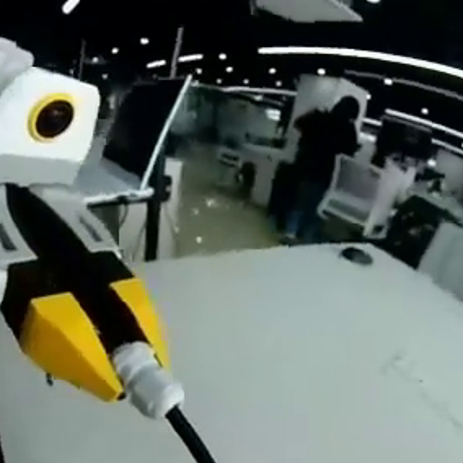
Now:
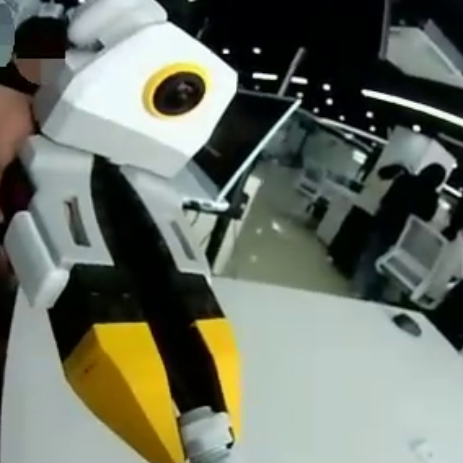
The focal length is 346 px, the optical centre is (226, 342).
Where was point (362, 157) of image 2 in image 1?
[276, 113]
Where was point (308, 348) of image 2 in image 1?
[263, 301]
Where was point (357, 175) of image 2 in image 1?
[277, 132]
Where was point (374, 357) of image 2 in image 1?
[329, 294]
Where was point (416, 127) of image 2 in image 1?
[321, 71]
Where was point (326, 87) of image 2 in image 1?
[222, 56]
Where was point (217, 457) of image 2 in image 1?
moved
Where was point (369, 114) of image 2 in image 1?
[272, 71]
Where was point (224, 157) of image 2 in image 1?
[136, 149]
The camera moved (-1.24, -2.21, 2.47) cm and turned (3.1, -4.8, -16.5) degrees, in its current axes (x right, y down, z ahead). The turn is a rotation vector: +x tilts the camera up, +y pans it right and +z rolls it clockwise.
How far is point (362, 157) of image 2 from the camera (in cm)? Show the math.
Match in image 1: (276, 113)
Lens distortion: too large to triangulate
Depth ≈ 452.2 cm
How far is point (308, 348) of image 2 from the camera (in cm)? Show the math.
Match in image 1: (263, 301)
Lens distortion: small
Corrected for the turn = (263, 301) rotated by (-3.1, 4.8, 16.5) degrees = (300, 336)
Disparity in y = 336 - 348 = -12 px
Pixels from centre = 336 - 342 = -6 px
Depth = (focal length × move down - pixels from centre × move ahead) / disparity = (346 × (-2.21) - (-6) × 2.47) / (-12) = (-764.66 - (-14.82)) / (-12) = -749.84 / (-12) = 62.5 cm
